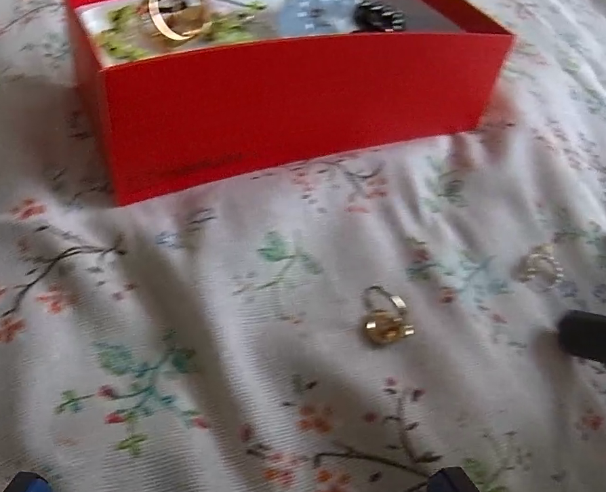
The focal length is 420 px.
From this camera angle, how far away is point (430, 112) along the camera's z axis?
0.700 feet

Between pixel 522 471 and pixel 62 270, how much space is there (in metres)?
0.158

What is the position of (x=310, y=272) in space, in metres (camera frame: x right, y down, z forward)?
(0.003, 0.009, 0.163)

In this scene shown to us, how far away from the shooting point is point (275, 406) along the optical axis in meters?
0.131

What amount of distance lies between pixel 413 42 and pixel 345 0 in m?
0.066

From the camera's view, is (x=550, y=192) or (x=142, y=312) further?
(x=550, y=192)

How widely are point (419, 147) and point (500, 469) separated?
0.144 metres

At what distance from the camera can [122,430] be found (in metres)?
0.116

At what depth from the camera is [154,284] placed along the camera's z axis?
147 mm

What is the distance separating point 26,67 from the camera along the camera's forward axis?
0.683 ft

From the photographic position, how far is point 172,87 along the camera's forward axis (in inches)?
5.64

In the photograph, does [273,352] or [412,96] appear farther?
[412,96]

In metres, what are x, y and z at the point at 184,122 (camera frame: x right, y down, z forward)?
(-0.038, -0.042, 0.155)

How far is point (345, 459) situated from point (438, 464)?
0.092 ft

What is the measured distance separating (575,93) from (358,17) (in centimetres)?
18.9

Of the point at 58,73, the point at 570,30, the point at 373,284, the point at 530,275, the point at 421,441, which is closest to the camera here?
the point at 421,441

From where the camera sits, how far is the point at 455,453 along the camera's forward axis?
13.0 centimetres

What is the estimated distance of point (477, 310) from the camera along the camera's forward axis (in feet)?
0.553

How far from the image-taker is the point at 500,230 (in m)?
0.199

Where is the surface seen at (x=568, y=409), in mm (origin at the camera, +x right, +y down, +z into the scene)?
(95, 52, 146)

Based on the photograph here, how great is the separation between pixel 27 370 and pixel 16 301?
0.082ft

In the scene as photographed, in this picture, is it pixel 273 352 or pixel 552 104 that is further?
pixel 552 104

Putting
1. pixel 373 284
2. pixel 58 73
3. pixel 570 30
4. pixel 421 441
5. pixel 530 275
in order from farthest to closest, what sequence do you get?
pixel 570 30, pixel 58 73, pixel 530 275, pixel 373 284, pixel 421 441
